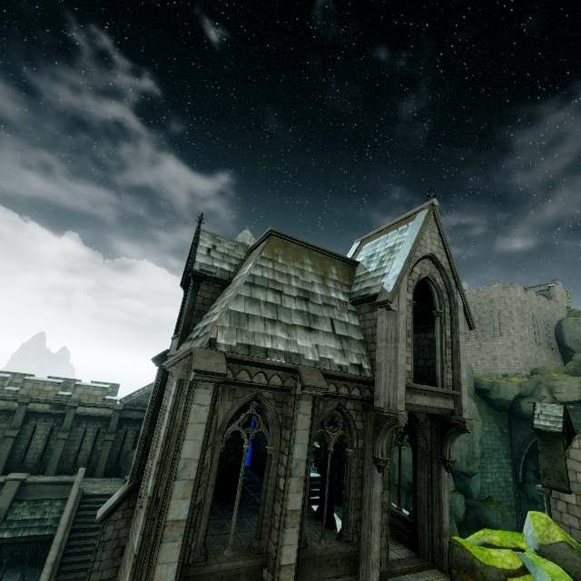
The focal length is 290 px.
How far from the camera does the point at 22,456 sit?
64.2ft

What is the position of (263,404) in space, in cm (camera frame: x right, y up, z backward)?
(-86, -366, -934)

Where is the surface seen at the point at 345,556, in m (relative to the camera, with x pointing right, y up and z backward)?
(1.79, -8.65, -9.46)

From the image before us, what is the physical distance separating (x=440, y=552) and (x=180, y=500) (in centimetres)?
1053

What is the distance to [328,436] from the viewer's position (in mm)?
10336

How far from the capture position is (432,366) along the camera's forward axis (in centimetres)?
1348

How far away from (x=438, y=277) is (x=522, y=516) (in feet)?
115

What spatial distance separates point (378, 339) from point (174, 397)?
7.45 m

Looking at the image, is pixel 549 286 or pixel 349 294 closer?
pixel 349 294

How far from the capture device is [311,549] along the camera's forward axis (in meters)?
9.01

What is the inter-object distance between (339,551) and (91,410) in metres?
20.5

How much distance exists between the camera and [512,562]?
10.3 m

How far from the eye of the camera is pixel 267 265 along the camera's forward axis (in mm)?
12070

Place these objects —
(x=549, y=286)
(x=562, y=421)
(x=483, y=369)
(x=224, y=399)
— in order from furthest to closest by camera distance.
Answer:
(x=549, y=286) → (x=483, y=369) → (x=562, y=421) → (x=224, y=399)

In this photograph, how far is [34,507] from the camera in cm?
1678

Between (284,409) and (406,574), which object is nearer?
(284,409)

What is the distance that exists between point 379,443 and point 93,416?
21.5m

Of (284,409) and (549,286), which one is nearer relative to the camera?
(284,409)

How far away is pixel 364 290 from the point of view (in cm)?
1292

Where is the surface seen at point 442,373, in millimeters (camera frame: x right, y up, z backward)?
(6343, -3465, -12117)

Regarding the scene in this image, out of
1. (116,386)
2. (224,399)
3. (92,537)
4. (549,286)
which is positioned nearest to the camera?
(224,399)

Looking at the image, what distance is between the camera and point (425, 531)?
37.4 ft

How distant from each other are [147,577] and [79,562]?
47.2 ft
